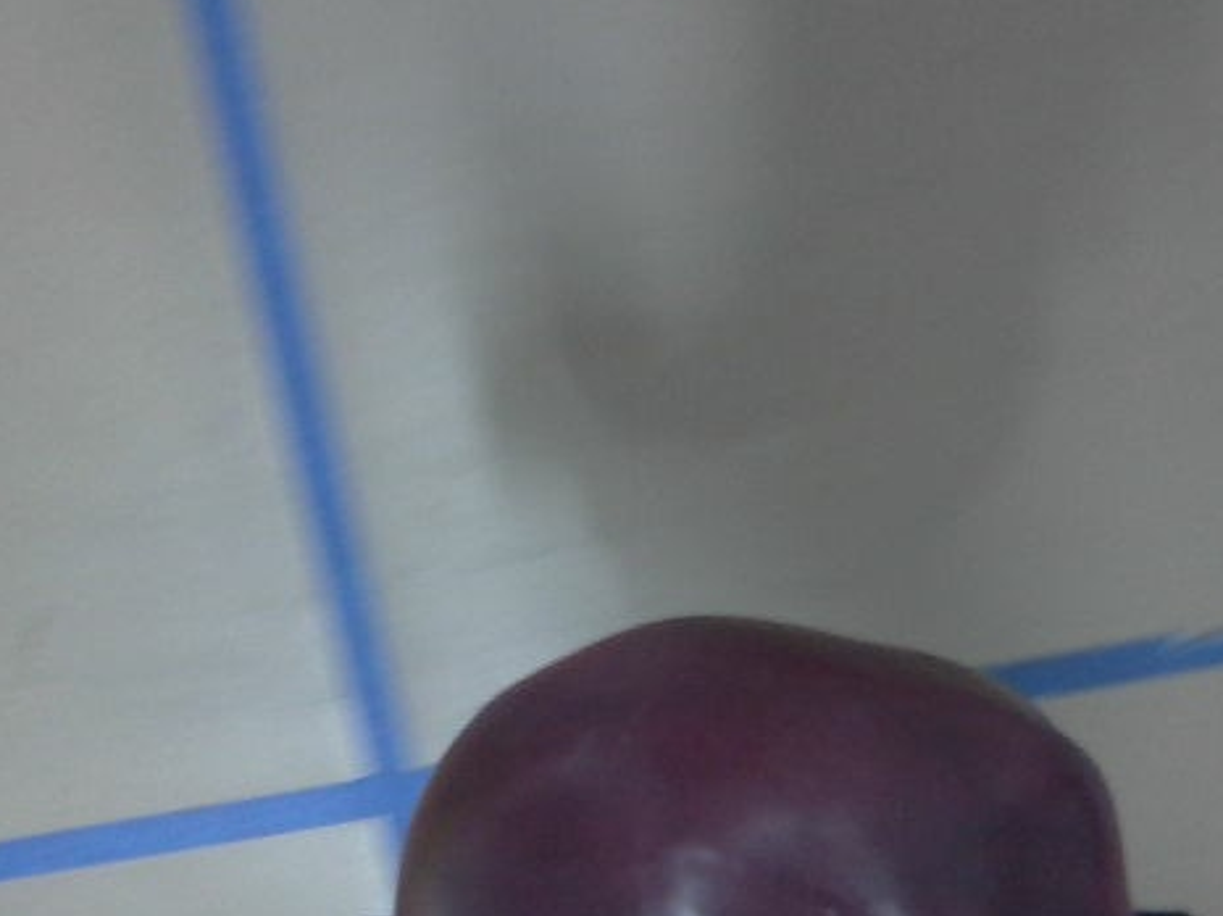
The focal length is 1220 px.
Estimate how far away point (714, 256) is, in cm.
24.8
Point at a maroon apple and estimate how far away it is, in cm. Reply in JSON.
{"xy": [748, 880], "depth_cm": 12.7}
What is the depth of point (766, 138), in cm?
24.1
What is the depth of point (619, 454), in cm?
25.8
